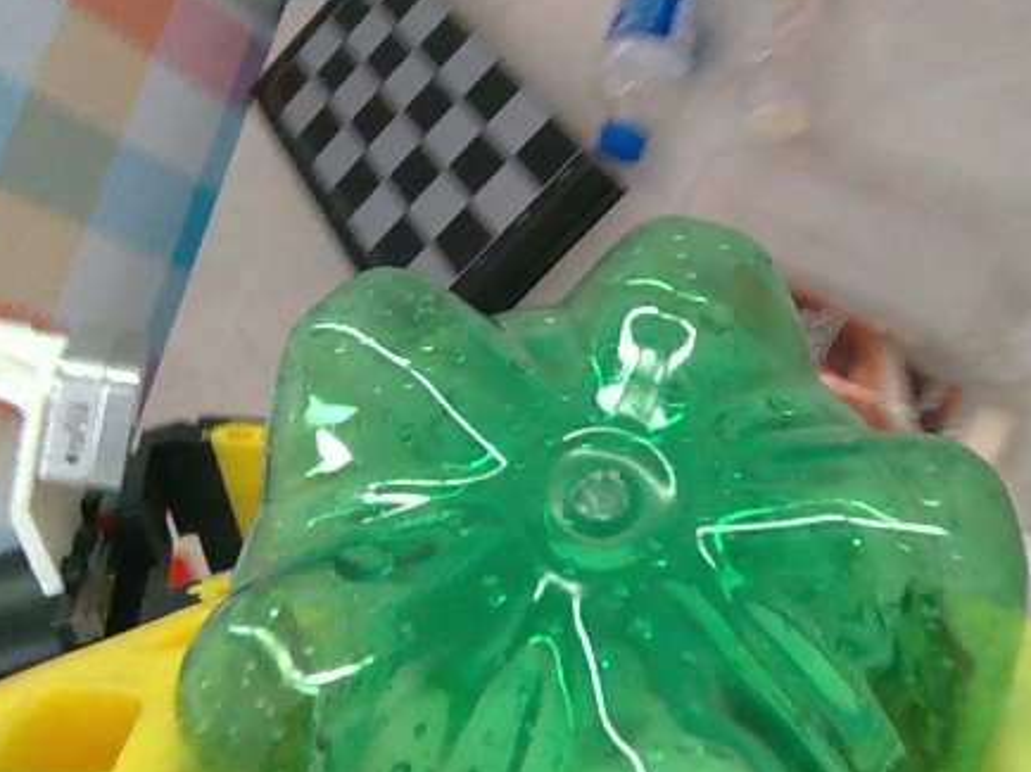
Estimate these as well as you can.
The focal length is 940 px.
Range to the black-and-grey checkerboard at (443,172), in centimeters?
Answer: 65.6 centimeters
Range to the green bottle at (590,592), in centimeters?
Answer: 7.1 centimeters
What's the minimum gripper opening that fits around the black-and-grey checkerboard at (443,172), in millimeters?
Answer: 172 millimeters
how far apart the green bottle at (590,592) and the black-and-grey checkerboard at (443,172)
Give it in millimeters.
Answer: 601 millimeters
